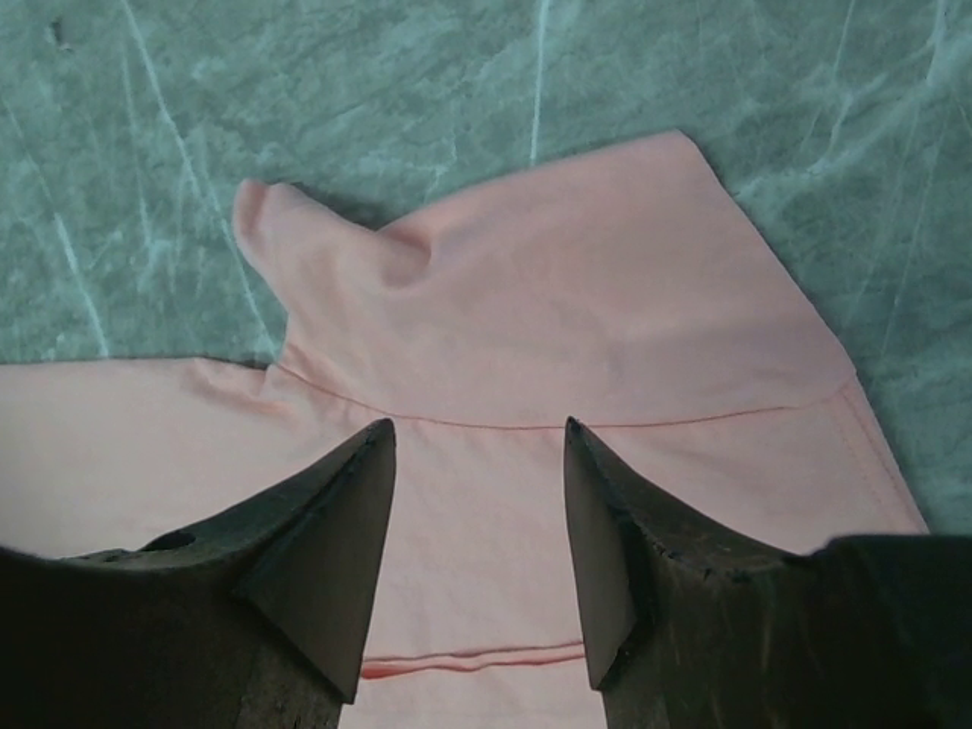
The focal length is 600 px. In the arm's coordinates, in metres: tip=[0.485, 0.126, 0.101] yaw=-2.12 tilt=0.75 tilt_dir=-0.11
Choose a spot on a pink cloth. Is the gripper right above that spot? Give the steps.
Pink cloth: pixel (599, 287)
Going straight down, the gripper lands at: (570, 366)
Offset right in the image ≈ 0.010 m
Offset up in the image ≈ 0.030 m
Image right, in the arm's axes = (cos(yaw), sin(yaw)) = (cos(-2.12), sin(-2.12)) = (-0.522, -0.853)
Image up, in the arm's axes = (-sin(yaw), cos(yaw)) = (0.853, -0.522)
Move = offset right × image right + offset up × image up = 0.010 × (-0.522, -0.853) + 0.030 × (0.853, -0.522) = (0.020, -0.024) m
Goal = tip + move = (0.485, 0.126) + (0.020, -0.024) = (0.505, 0.102) m
Length of the move = √(0.020² + (-0.024)²) = 0.031 m
Lined up (within 0.02 m)? 0.031 ≥ 0.02, so no
